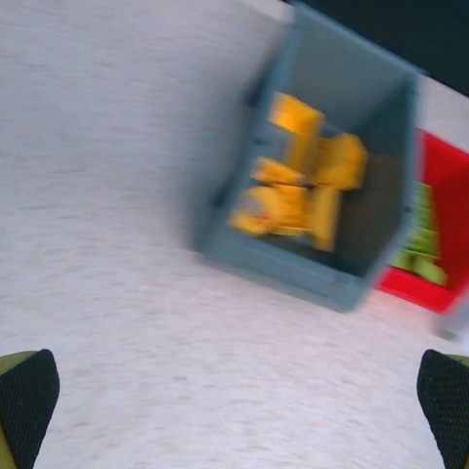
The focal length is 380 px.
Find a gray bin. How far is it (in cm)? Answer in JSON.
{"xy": [361, 85], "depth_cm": 40.9}
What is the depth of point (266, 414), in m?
0.336
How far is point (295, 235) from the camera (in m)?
0.401
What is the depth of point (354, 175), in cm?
40.1
